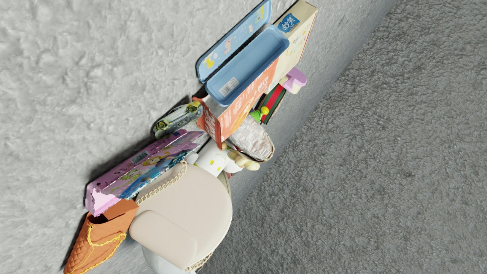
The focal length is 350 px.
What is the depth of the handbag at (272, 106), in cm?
118.6
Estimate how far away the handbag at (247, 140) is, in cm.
89.7
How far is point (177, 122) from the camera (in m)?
0.64
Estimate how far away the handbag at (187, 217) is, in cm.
77.9
